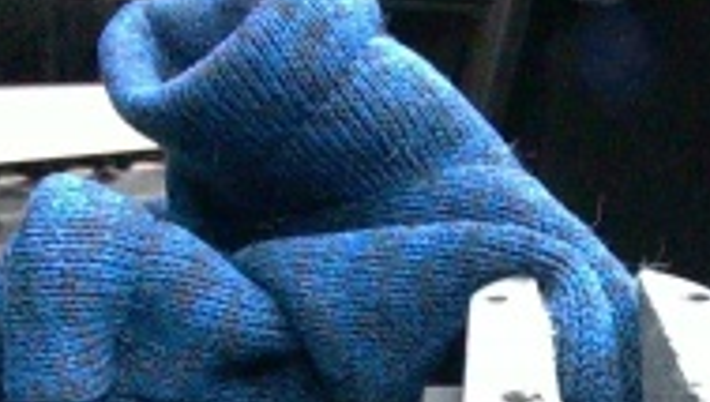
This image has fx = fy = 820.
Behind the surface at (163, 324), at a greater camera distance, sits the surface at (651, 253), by 139.3 cm.
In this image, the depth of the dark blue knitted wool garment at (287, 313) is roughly 13.5 cm.
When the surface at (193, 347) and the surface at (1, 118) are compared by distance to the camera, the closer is the surface at (193, 347).
